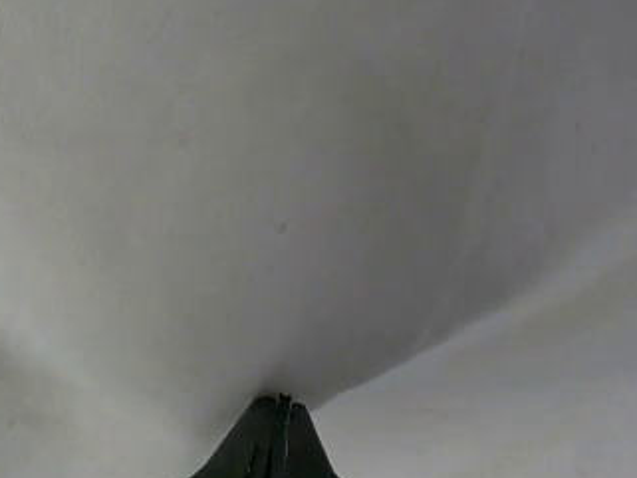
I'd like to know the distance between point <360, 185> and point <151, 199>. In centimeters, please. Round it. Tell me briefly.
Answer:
The segment joining point <360, 185> and point <151, 199> has a length of 3 cm.
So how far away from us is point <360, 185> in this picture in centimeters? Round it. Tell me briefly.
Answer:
Measured from the camera, point <360, 185> is 13 cm away.
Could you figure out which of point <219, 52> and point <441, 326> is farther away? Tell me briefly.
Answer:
Looking at point <219, 52> and point <441, 326>, the one further back is point <441, 326>.
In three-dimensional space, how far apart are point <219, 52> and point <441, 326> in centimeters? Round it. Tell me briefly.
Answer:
The distance from point <219, 52> to point <441, 326> is 7 cm.
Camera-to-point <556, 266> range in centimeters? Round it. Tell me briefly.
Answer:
The estimated depth of point <556, 266> from the camera is 14 cm.
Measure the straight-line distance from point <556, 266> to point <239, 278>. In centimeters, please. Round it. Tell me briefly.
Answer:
The segment joining point <556, 266> and point <239, 278> has a length of 6 cm.
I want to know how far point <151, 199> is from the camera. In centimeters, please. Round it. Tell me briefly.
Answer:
In this image, the depth of point <151, 199> is roughly 13 cm.
